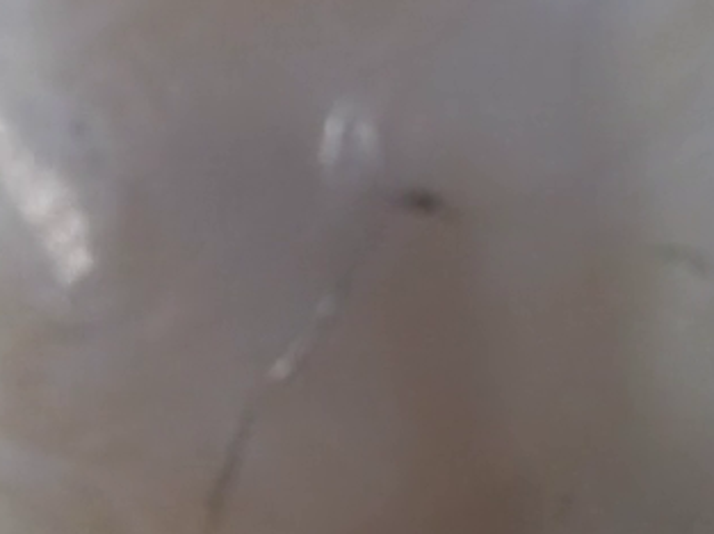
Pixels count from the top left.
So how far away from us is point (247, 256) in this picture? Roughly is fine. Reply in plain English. That's 8 cm.
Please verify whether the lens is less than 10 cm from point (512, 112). yes
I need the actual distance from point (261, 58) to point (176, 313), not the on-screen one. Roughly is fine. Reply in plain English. They're about 2 cm apart.
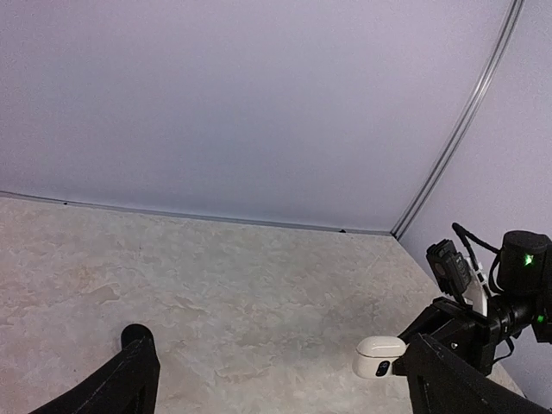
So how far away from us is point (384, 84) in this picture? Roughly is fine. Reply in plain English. That's 60 cm.
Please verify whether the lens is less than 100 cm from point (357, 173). yes
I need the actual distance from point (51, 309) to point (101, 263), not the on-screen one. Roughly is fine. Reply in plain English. They're about 11 cm apart.
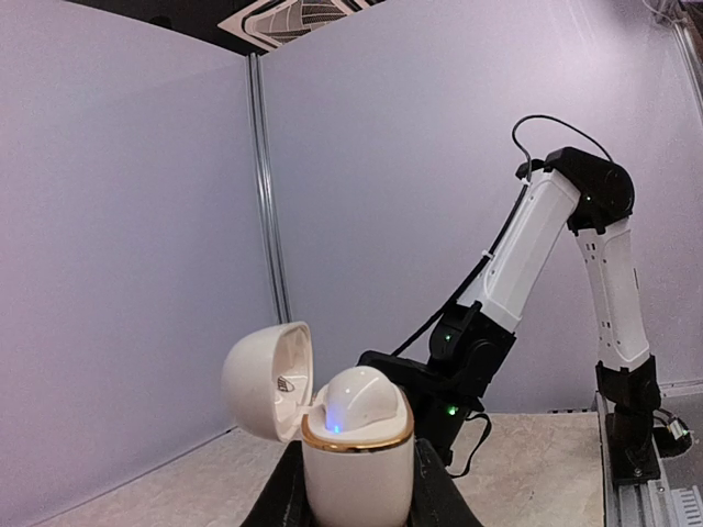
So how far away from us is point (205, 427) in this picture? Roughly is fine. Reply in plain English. That's 75 cm.
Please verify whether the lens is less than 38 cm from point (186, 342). no
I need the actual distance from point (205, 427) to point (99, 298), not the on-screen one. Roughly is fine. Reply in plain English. They're about 36 cm apart.
